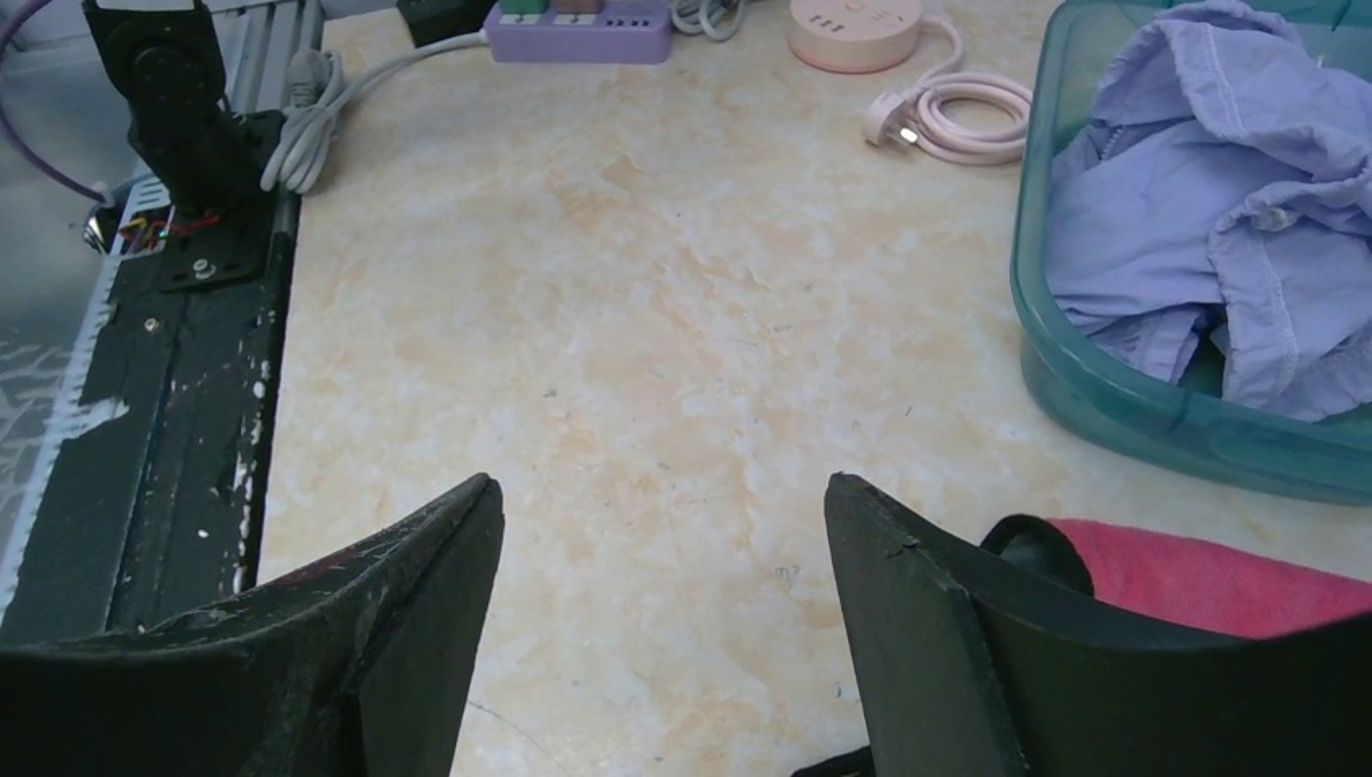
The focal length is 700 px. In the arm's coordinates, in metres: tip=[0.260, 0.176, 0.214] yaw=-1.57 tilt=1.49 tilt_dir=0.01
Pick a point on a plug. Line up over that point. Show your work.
Plug: pixel (889, 125)
Going straight down, the gripper lands at: (691, 701)
Error right in the image ≈ 0.145 m
Error up in the image ≈ 0.381 m
Image right, in the arm's axes = (cos(yaw), sin(yaw)) = (cos(-1.57), sin(-1.57)) = (0.001, -1.000)
Image up, in the arm's axes = (-sin(yaw), cos(yaw)) = (1.000, 0.001)
Move = error right * image right + error up * image up = 0.145 * (0.001, -1.000) + 0.381 * (1.000, 0.001) = (0.381, -0.145) m
Target = tip + move = (0.260, 0.176) + (0.381, -0.145) = (0.641, 0.031) m
Length of the move = sqrt(0.381^2 + (-0.145)^2) = 0.408 m
Already lined up (within 0.02 m)? 0.408 >= 0.02, so no
